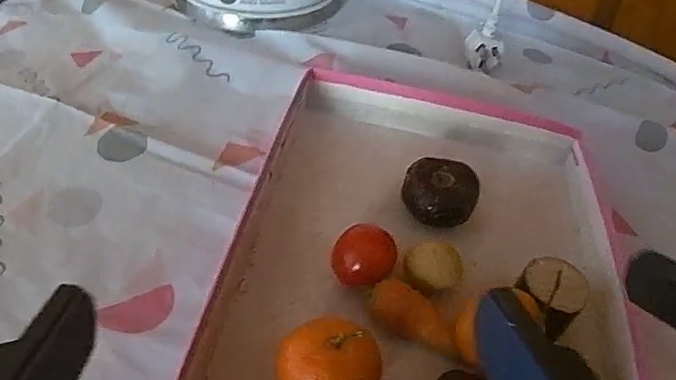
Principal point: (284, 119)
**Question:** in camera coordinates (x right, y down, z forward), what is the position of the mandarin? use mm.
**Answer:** 16, 77, 167

